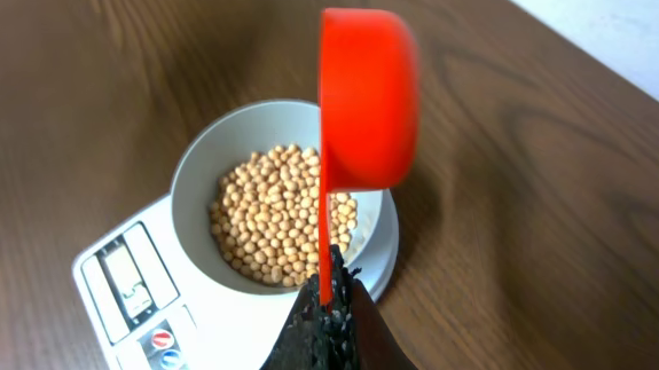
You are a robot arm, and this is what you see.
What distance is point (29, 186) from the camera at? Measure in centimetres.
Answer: 31.3 centimetres
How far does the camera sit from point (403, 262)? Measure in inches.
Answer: 10.8 inches
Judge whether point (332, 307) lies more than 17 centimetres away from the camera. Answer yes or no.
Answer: no
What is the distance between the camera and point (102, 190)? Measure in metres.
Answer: 0.308 metres
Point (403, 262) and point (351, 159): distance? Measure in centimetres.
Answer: 18.4 centimetres
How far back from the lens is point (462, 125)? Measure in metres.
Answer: 0.321 metres
